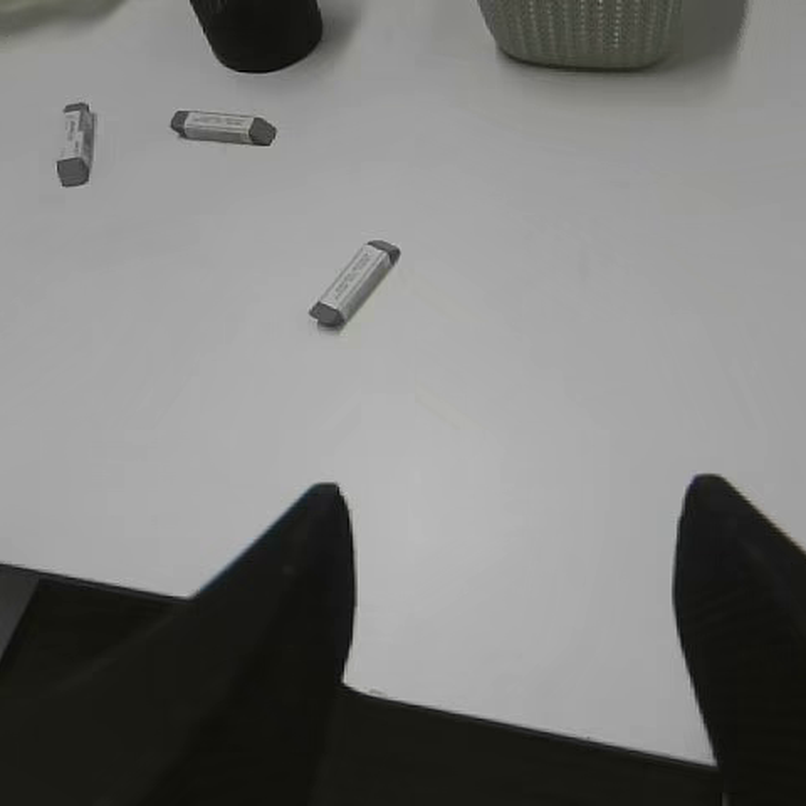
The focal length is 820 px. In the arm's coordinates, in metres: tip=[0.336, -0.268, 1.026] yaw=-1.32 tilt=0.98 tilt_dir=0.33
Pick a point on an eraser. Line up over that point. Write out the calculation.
Eraser: at (356, 281)
Where the gripper would land: (580, 755)
Offset right in the picture ≈ -0.108 m
Offset up in the picture ≈ 0.235 m
Picture right, in the arm's axes = (cos(yaw), sin(yaw)) = (cos(-1.32), sin(-1.32)) = (0.248, -0.969)
Picture up, in the arm's axes = (-sin(yaw), cos(yaw)) = (0.969, 0.248)
Move = offset right × picture right + offset up × picture up = -0.108 × (0.248, -0.969) + 0.235 × (0.969, 0.248) = (0.201, 0.163) m
New position = tip + move = (0.336, -0.268) + (0.201, 0.163) = (0.537, -0.105) m
Length of the move = √(0.201² + 0.163²) = 0.259 m
Lined up before the move (within 0.02 m)? 0.259 ≥ 0.02, so no
